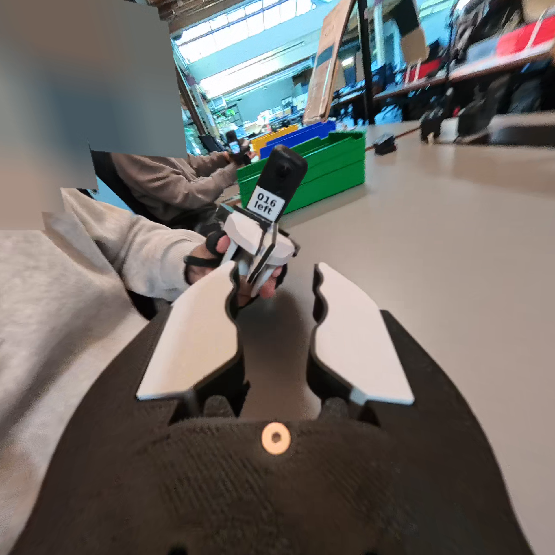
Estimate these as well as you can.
Q1. Of point (314,308) and point (195,240), which one is farther from the camera?
A1. Point (195,240)

Q2. what is distance of point (475,162) to the camera
I need it in inches.
A2. 16.9 inches

Q3. Is point (247,404) in front of point (527,13), as seen from the camera? Reply YES or NO.
A3. YES

Q4. Under 16 inches from the camera, point (422,337)? Reply YES or NO.
A4. YES

